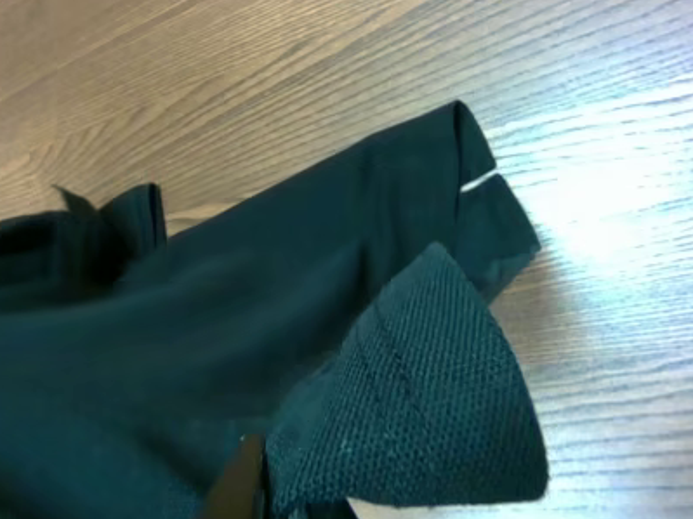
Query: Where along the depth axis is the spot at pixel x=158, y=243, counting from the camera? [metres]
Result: 0.506 m
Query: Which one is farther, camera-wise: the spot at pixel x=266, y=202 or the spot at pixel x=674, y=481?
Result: The spot at pixel x=266, y=202
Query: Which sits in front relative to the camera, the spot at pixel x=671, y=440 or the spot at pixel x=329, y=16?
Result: The spot at pixel x=671, y=440
